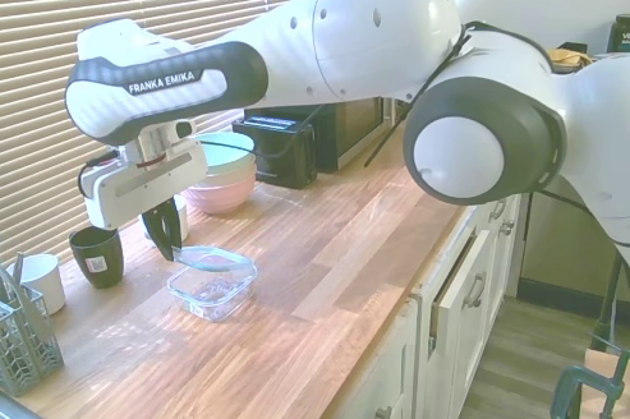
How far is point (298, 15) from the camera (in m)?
0.463
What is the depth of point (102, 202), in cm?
66.6
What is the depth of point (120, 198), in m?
0.687
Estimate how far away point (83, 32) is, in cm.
62.1
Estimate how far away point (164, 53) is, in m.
0.592
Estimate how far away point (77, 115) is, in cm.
54.8
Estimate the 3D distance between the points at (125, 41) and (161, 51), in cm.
6.4
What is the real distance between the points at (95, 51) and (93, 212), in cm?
20.8
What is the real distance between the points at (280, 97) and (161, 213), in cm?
34.7
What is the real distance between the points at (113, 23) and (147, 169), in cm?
19.9
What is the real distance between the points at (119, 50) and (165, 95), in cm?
17.5
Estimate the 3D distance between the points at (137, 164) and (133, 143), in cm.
3.7
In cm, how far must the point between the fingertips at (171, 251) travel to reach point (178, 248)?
1.3
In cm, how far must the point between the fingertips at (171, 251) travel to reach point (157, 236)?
3.8
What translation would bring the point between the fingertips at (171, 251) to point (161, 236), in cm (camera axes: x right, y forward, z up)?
-0.7, -3.3, 2.5
